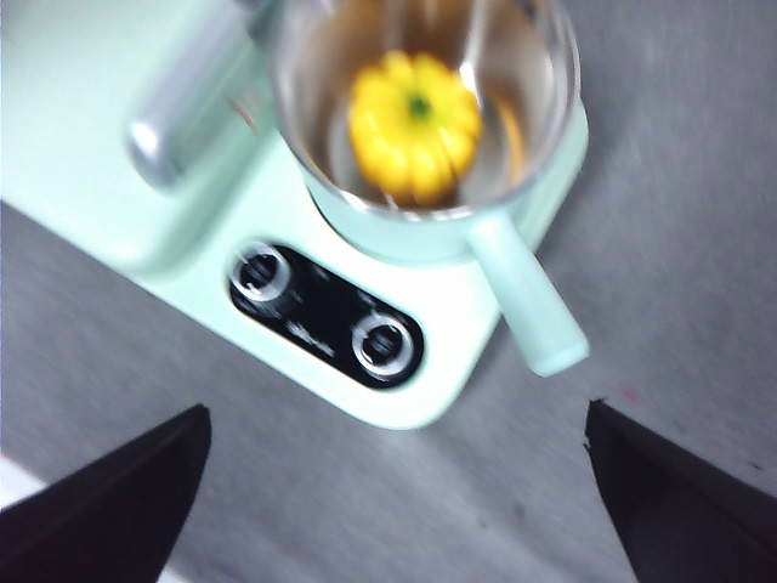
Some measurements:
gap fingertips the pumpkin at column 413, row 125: 22.1 centimeters
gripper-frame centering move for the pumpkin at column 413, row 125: 0.8 centimeters right, 4.7 centimeters up
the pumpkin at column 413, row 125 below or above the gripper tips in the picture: above
